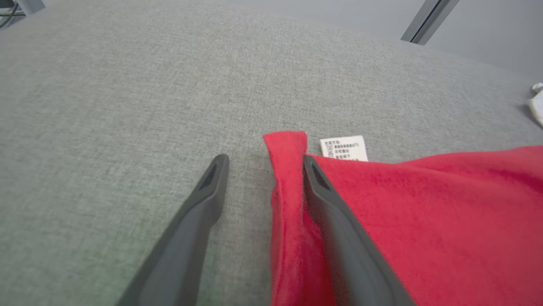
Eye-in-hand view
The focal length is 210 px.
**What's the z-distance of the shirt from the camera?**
10.3 cm

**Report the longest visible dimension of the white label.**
2.7 cm

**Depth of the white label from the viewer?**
12.4 cm

